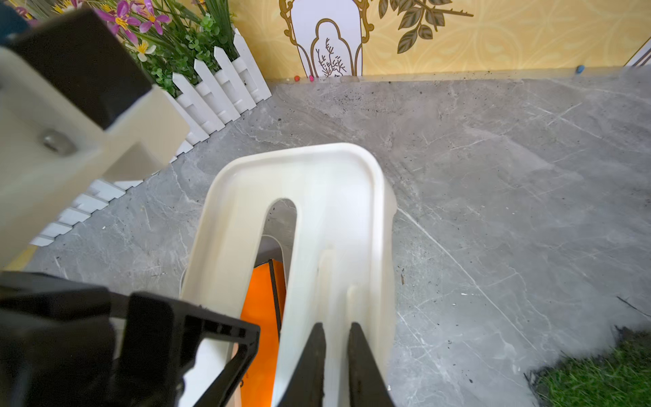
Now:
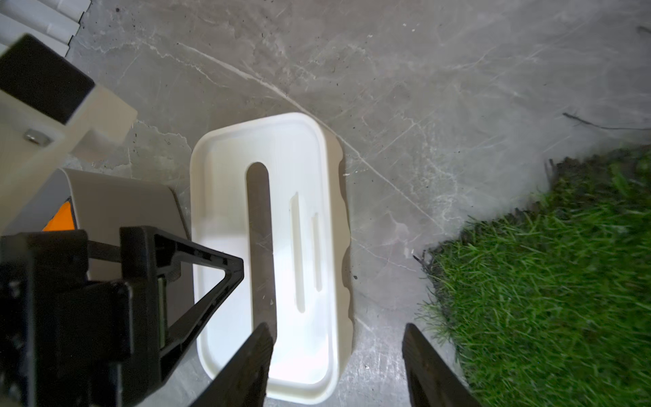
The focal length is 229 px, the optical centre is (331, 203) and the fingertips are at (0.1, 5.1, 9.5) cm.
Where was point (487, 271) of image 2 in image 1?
[586, 399]
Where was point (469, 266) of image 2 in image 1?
[570, 391]
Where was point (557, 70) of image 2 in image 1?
[609, 268]
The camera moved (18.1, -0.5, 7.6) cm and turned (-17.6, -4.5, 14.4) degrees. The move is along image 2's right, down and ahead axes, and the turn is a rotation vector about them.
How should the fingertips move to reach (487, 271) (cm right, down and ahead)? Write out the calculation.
Same point in image 1: (586, 399)
Lens distortion: small
Corrected for the turn = (586, 399) rotated by (17.6, 4.5, -14.4) degrees = (616, 250)
Disparity in x = 616 - 487 = 129 px
Pixels from centre = 616 - 331 = 285 px
Depth = (focal length × move right - pixels from centre × move ahead) / disparity = (229 × 18.1 - 285 × 7.6) / 129 = (4144.9 - 2166) / 129 = 1978.9 / 129 = 15.3 cm
Right of the camera ≈ 10.4 cm
Down from the camera ≈ 4.2 cm
Offset = (right, down, depth) - fingertips = (10.4, 4.2, 15.3) - (0.1, 5.1, 9.5) = (10.3, -0.9, 5.8) cm
Between the fingers? no
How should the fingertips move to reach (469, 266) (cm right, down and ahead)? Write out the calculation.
Same point in image 1: (570, 391)
Lens distortion: small
Corrected for the turn = (570, 391) rotated by (17.6, 4.5, -14.4) degrees = (600, 247)
Disparity in x = 600 - 469 = 131 px
Pixels from centre = 600 - 331 = 269 px
Depth = (focal length × move right - pixels from centre × move ahead) / disparity = (229 × 18.1 - 269 × 7.6) / 131 = (4144.9 - 2044.4) / 131 = 2100.5 / 131 = 16.0 cm
Right of the camera ≈ 9.6 cm
Down from the camera ≈ 4.0 cm
Offset = (right, down, depth) - fingertips = (9.6, 4.0, 16.0) - (0.1, 5.1, 9.5) = (9.5, -1.1, 6.5) cm
Between the fingers? no
